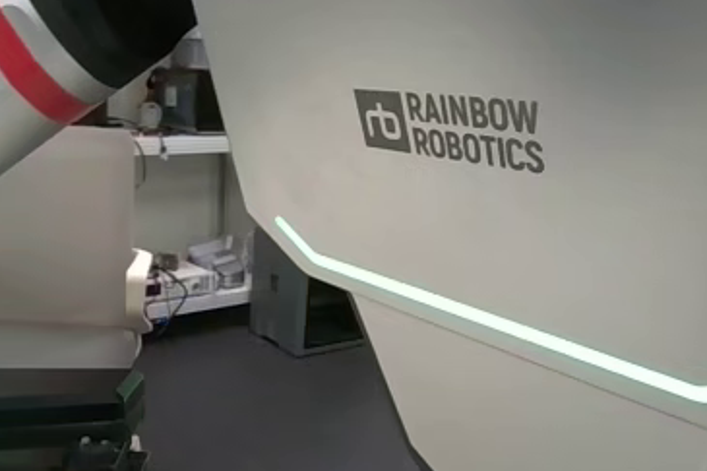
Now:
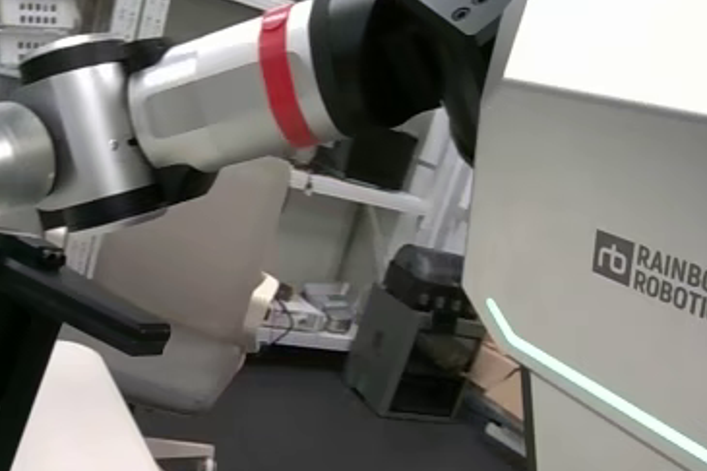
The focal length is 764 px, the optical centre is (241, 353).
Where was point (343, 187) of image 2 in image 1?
[197, 141]
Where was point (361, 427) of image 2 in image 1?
[281, 374]
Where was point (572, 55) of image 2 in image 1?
out of view
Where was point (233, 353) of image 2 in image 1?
[127, 339]
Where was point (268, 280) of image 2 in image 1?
[140, 255]
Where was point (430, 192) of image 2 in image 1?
hidden
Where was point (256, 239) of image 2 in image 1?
[116, 218]
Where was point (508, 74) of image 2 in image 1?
out of view
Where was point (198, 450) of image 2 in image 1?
hidden
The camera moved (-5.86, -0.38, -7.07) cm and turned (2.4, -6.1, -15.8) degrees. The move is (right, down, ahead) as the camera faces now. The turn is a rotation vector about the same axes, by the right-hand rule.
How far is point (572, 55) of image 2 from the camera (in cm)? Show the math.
Match in image 1: out of view, so can't triangulate
Depth ≈ 27.3 cm
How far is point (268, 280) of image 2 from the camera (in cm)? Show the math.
Match in image 1: (140, 255)
Lens distortion: small
Without the rotation = (140, 255) rotated by (-2.4, 6.1, 15.8) degrees = (247, 275)
Shift in x = 247 - 268 = -21 px
Pixels from centre = 247 - 241 = 6 px
Depth = (focal length · move right - pixels from centre · move ahead) / shift = (764 · (-5.86) - 6 · (-7.07)) / (-21) = (-4477.04 - (-42.42)) / (-21) = -4434.62 / (-21) = 211.2 cm
